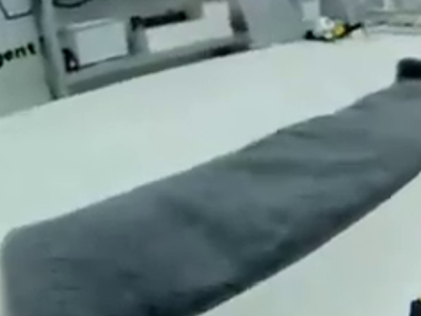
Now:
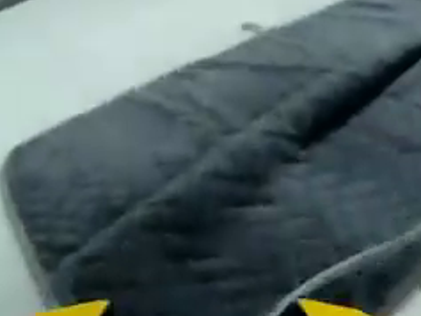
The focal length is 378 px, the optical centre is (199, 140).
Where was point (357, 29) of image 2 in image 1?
[414, 125]
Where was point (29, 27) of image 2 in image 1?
[91, 116]
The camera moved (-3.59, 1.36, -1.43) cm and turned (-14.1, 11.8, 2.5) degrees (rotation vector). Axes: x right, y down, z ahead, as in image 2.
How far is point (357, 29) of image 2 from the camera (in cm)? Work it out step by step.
Match in image 1: (414, 125)
Lens distortion: too large to triangulate
Depth: about 45.2 cm
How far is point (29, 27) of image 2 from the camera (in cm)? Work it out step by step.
Match in image 1: (91, 116)
Lens distortion: too large to triangulate
Depth: about 67.5 cm
